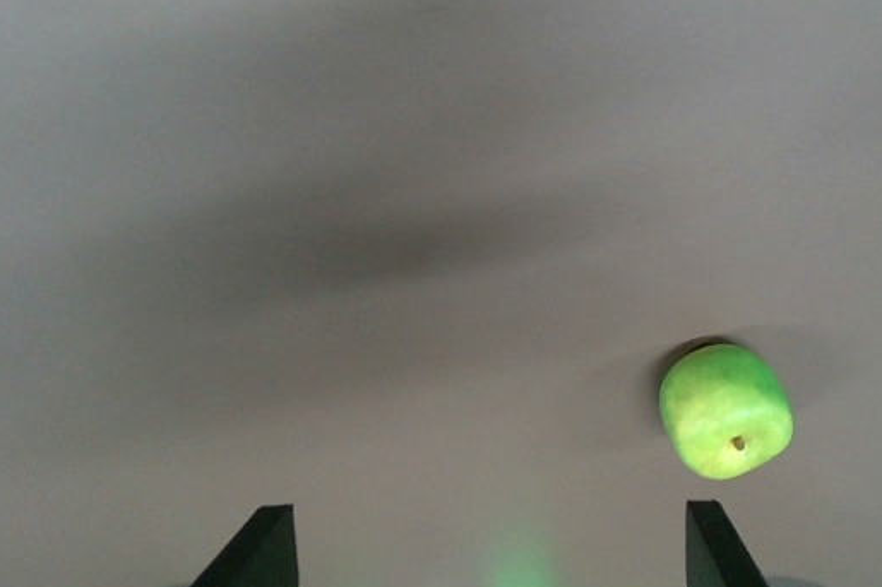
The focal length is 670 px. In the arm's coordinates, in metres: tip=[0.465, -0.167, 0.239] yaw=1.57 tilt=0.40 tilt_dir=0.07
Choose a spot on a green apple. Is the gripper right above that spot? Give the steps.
Green apple: pixel (727, 415)
Where the gripper would land: (497, 168)
Error right in the image ≈ 0.132 m
Error up in the image ≈ -0.132 m
Image right, in the arm's axes = (cos(yaw), sin(yaw)) = (cos(1.57), sin(1.57)) = (0.001, 1.000)
Image up, in the arm's axes = (-sin(yaw), cos(yaw)) = (-1.000, 0.001)
Move = error right × image right + error up × image up = 0.132 × (0.001, 1.000) + (-0.132) × (-1.000, 0.001) = (0.132, 0.132) m
New position = tip + move = (0.465, -0.167) + (0.132, 0.132) = (0.597, -0.035) m
Length of the move = √(0.132² + 0.132²) = 0.187 m
Lined up (within 0.02 m)? 0.187 ≥ 0.02, so no
